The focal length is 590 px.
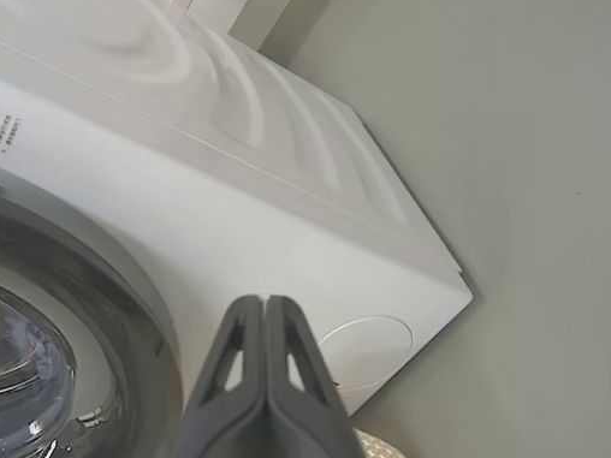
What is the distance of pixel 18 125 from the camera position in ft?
1.165

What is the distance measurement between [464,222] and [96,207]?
39.2cm

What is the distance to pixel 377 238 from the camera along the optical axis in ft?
1.662

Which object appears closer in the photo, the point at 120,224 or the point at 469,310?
the point at 120,224

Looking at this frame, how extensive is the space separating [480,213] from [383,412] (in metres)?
0.232

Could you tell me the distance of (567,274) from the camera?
1.710ft

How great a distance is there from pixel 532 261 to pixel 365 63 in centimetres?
49.2

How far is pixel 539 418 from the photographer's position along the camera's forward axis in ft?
1.628

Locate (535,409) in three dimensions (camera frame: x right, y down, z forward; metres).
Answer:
(0.188, 0.148, 0.503)

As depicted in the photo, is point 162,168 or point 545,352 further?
point 545,352

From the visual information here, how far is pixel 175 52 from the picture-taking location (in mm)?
559

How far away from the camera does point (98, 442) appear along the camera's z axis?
512 mm

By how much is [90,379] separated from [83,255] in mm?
145

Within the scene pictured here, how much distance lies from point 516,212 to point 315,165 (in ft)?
0.666

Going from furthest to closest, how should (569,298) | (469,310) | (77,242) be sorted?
(469,310), (569,298), (77,242)

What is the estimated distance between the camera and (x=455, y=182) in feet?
2.208

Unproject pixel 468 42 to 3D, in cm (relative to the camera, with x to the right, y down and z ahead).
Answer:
(20.2, -23.2, 74.8)

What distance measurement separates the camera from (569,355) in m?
0.494

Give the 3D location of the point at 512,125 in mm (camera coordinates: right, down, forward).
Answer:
(216, -108, 635)

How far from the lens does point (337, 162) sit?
59.8 cm

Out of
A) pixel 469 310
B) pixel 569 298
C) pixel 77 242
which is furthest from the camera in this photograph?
pixel 469 310

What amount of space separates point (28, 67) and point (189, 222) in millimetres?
153
